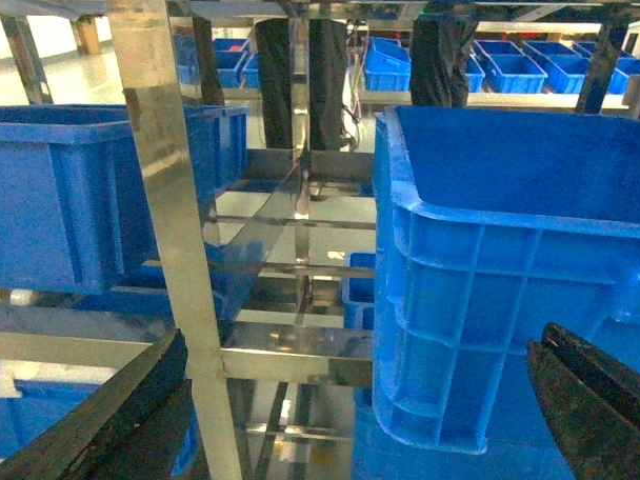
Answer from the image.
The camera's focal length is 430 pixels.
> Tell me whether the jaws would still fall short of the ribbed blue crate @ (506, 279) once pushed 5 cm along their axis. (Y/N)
Y
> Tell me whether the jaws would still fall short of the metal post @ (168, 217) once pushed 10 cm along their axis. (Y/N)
Y
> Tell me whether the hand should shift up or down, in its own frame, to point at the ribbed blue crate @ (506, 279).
down
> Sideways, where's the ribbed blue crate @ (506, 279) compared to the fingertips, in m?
right by 0.084 m
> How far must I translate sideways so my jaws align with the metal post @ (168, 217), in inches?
left by 5.0 in
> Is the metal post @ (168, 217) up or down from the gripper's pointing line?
down
